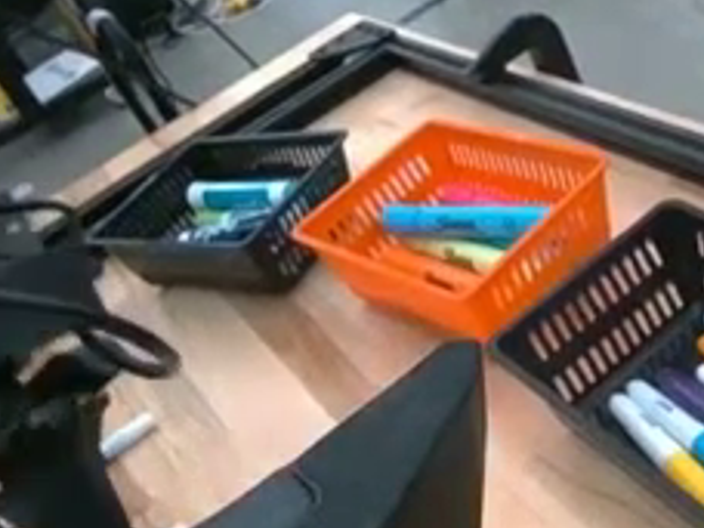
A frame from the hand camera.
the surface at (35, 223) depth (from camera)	83.3 centimetres.
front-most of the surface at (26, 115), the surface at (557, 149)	The surface at (557, 149).
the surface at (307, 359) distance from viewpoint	56.7 centimetres.
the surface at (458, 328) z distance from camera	49.8 centimetres.
